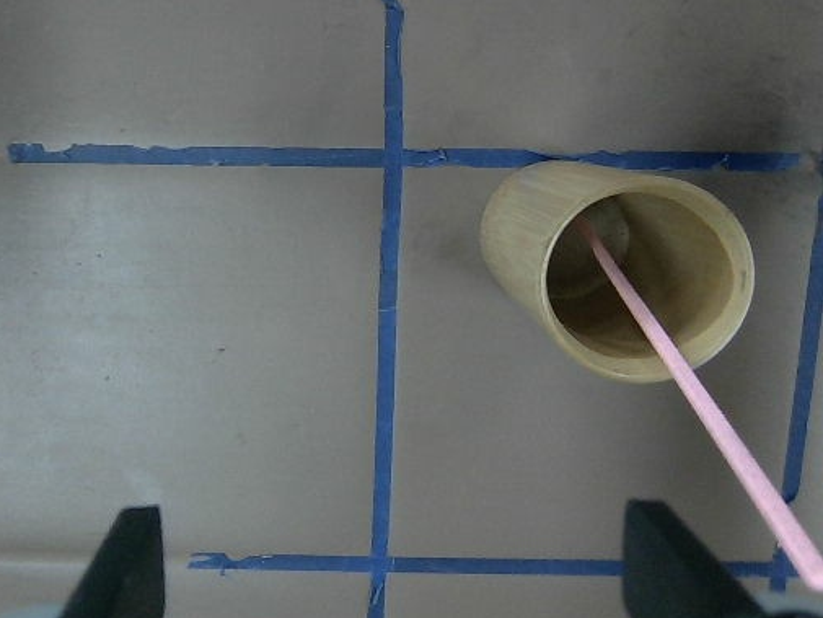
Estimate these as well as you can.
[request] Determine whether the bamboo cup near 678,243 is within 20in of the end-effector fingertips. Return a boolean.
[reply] True
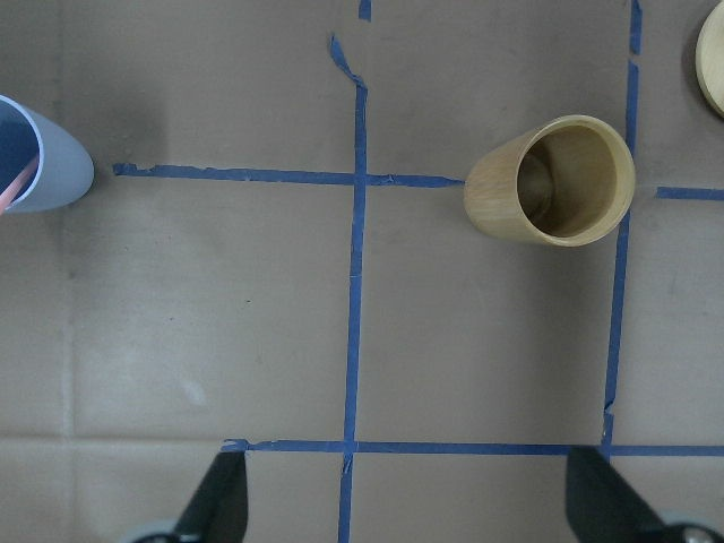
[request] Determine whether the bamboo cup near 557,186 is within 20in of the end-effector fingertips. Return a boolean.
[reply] True
